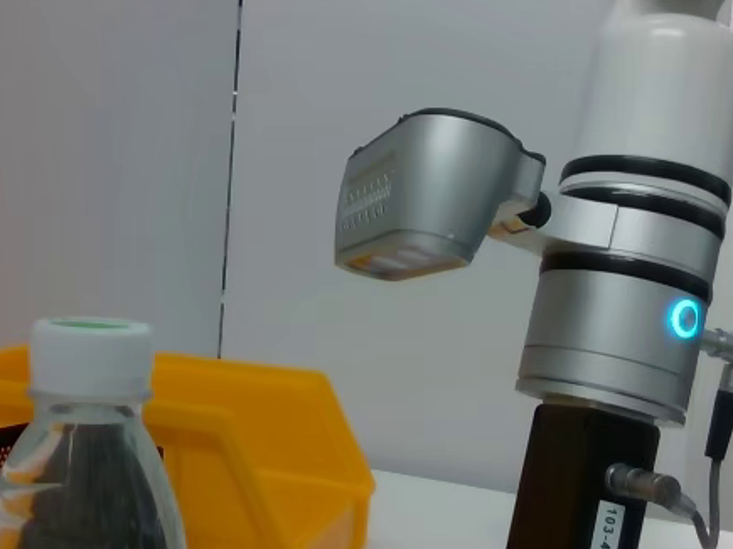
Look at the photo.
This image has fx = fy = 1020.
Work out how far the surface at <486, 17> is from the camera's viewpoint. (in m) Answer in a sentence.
The estimated depth of the surface at <486, 17> from the camera is 0.864m.
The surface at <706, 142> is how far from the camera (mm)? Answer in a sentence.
From the viewpoint of this photo, the surface at <706, 142> is 397mm away.
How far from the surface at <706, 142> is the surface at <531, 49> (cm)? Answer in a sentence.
The surface at <706, 142> lies at a distance from the surface at <531, 49> of about 47.6cm.
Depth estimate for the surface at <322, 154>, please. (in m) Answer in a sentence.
From the viewpoint of this photo, the surface at <322, 154> is 0.911m away.
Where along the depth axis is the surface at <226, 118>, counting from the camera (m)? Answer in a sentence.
The camera sees the surface at <226, 118> at a depth of 0.926m.
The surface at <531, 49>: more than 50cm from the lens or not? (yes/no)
yes
